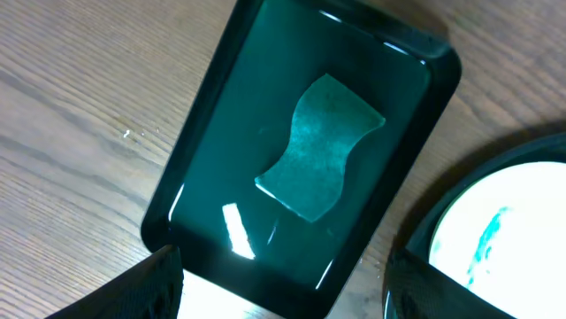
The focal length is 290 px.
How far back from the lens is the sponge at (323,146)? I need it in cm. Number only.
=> 25.1
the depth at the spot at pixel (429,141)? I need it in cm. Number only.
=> 27.4
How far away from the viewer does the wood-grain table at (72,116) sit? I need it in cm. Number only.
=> 28.7
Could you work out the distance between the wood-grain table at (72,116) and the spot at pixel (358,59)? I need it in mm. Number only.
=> 288
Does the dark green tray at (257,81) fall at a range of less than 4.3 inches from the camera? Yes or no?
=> No.
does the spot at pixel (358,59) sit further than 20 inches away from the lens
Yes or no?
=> No.
